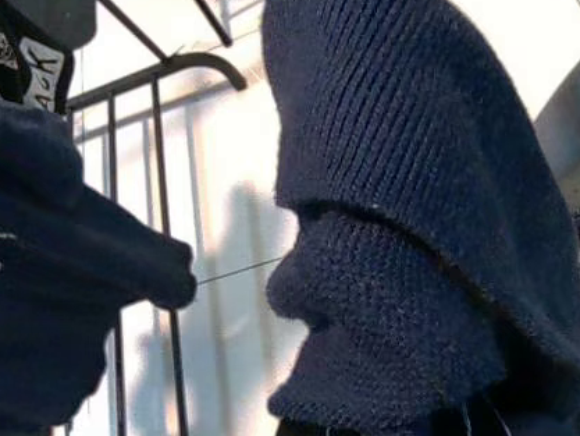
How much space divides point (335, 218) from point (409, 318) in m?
0.015

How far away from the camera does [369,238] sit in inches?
2.59

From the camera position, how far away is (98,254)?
0.558 meters

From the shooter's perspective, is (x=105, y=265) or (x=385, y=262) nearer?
(x=385, y=262)

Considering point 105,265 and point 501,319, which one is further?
point 105,265

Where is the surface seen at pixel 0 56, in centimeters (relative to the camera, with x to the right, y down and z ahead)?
(-26.0, -14.5, 53.0)

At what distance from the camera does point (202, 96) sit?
1.242 m

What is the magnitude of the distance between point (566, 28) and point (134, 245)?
0.804m

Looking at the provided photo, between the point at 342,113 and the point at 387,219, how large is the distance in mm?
15

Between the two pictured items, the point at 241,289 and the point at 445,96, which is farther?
the point at 241,289

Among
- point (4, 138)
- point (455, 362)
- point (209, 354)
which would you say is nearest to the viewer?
point (455, 362)

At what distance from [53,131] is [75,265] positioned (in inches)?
4.89

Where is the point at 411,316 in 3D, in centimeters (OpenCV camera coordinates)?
(1.4, 1.1, 6.3)

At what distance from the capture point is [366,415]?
6.5 centimetres

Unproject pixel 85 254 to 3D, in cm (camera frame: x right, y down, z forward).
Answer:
(-19.1, 3.4, 54.6)

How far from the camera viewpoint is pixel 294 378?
0.074m

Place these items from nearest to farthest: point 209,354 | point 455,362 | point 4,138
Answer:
point 455,362, point 4,138, point 209,354

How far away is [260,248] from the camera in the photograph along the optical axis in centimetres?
103.4

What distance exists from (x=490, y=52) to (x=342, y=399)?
5.0 cm

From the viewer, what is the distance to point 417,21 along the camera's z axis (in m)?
0.072

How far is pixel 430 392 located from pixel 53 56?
2.182 feet

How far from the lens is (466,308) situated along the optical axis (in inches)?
2.63

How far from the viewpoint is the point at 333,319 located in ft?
0.226
